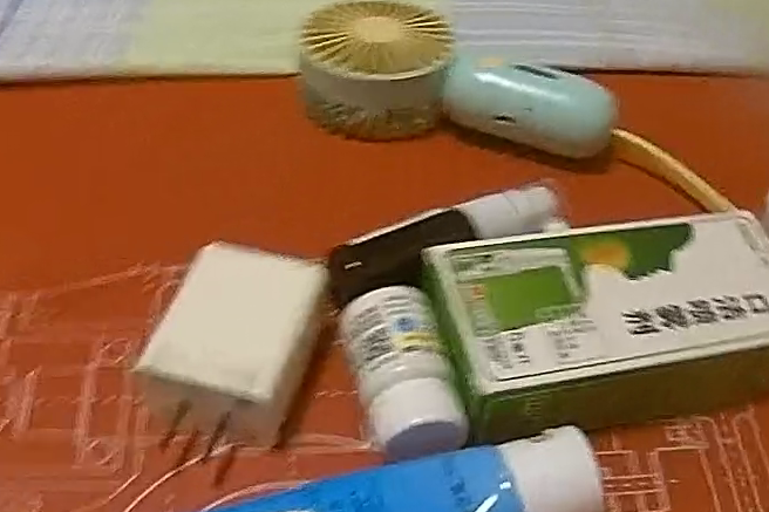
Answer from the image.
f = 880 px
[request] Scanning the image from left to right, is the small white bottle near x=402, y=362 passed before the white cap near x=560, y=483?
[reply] yes
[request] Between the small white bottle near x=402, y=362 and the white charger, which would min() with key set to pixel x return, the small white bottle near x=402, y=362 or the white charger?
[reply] the white charger
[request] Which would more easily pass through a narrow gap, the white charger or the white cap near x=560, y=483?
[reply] the white cap
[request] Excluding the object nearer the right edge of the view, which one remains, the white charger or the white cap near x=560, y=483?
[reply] the white charger
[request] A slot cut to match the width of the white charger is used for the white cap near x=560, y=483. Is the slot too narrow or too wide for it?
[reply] too wide
